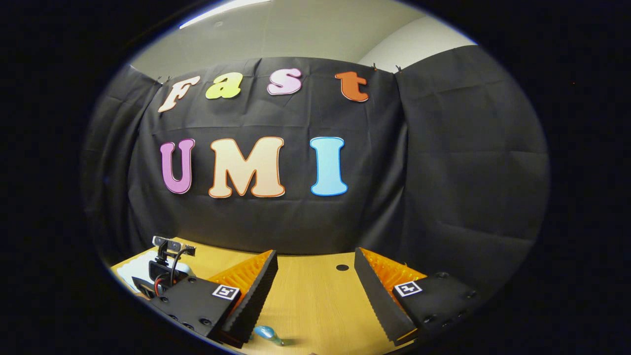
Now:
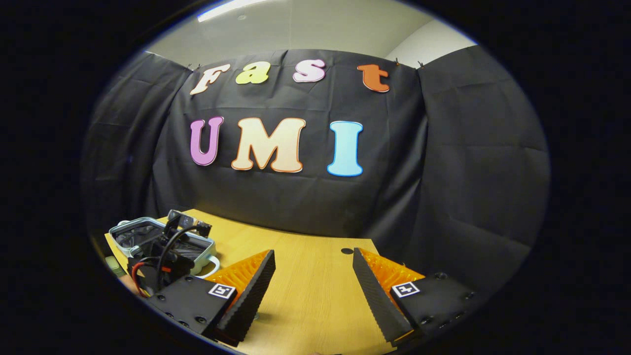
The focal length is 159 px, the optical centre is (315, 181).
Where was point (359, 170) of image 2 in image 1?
[344, 188]
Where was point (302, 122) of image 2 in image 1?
[280, 141]
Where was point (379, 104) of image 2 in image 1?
[359, 115]
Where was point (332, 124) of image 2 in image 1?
[312, 141]
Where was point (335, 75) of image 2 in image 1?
[313, 85]
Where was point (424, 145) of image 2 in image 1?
[405, 154]
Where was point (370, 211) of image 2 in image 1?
[358, 226]
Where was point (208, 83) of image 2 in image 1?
[176, 98]
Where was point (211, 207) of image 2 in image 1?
[195, 236]
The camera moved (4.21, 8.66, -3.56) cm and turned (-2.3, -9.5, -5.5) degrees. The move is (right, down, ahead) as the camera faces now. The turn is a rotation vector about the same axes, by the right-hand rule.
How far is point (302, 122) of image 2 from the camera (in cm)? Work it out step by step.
Same point in image 1: (280, 141)
Lens distortion: too large to triangulate
Depth by eye ≈ 77.2 cm
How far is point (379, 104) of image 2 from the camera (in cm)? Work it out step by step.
Same point in image 1: (359, 115)
Lens distortion: too large to triangulate
Depth by eye ≈ 76.9 cm
